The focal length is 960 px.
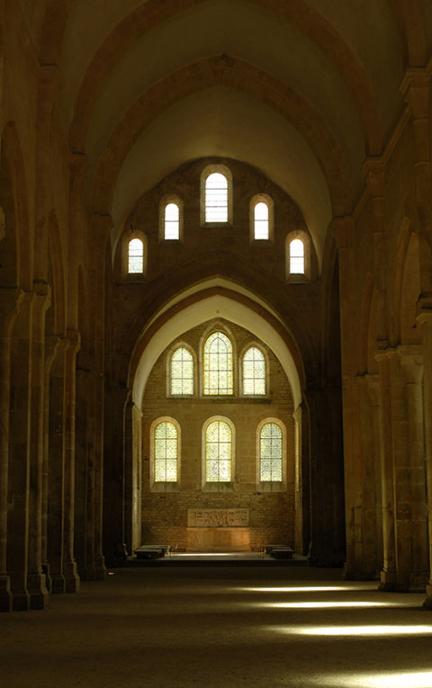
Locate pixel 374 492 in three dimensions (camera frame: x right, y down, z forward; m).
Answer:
(3.51, 3.28, 21.17)

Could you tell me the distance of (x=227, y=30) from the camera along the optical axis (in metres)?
22.4

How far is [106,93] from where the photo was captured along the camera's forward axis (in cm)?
2111

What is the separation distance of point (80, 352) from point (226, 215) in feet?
31.5

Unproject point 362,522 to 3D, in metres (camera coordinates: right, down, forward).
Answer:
(3.23, 3.96, 21.17)

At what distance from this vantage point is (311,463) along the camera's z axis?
27625 millimetres

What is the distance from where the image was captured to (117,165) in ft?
75.2

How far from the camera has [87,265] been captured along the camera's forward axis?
2194 cm

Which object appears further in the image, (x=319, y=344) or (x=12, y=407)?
(x=319, y=344)

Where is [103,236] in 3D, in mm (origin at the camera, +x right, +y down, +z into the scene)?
(-2630, -2535, 22469)

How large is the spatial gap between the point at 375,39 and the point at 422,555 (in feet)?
31.2

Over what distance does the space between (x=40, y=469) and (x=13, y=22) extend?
653 cm

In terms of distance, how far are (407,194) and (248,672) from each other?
36.4ft

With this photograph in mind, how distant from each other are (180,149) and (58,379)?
39.7 feet

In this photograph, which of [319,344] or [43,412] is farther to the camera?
[319,344]

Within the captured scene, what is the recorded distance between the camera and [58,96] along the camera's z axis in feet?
53.8

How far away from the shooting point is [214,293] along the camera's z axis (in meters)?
32.2

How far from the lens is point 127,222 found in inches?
1151

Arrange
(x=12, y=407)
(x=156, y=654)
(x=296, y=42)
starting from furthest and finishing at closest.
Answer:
1. (x=296, y=42)
2. (x=12, y=407)
3. (x=156, y=654)

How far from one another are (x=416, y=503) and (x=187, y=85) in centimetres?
1234

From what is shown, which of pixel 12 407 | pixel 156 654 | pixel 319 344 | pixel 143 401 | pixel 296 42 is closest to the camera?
pixel 156 654

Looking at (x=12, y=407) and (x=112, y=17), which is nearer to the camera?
(x=12, y=407)

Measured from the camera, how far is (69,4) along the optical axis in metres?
15.6
